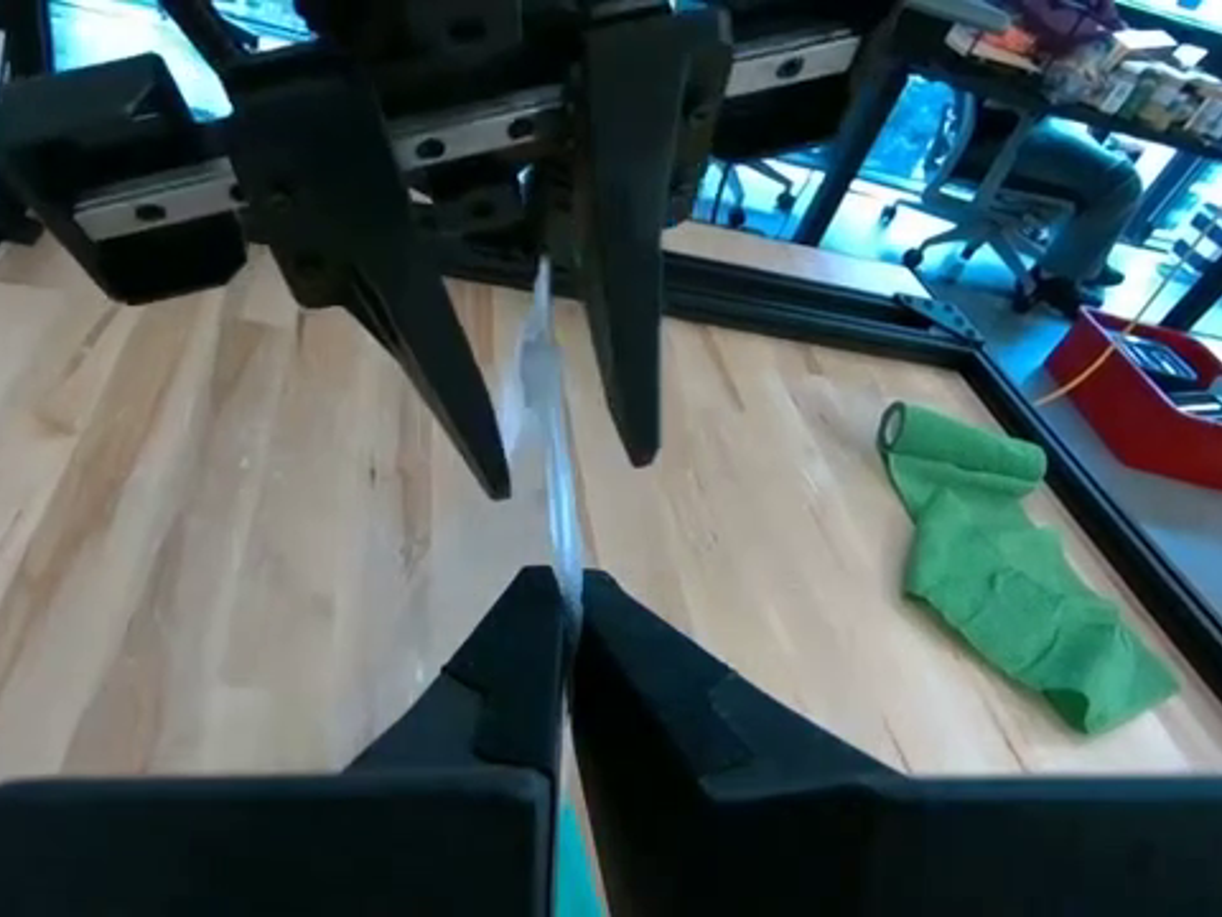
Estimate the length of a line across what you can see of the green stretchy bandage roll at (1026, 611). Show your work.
Real size ≈ 22.2 cm
Opposite edges: (906, 405), (1096, 731)
Size in pixels = √((1096 − 906)² + (731 − 405)²) = 377 px
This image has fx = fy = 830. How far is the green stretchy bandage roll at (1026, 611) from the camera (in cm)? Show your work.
Distance = focal length × real size ÷ size in pixels = 830 × 22.2 ÷ 377 = 48.9 cm
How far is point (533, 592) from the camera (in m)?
0.097
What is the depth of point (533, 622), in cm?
8.8
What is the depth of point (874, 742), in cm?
37.6
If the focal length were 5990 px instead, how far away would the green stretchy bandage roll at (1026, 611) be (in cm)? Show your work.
Distance = focal length × real size ÷ size in pixels = 5990 × 22.2 ÷ 377 = 352.7 cm
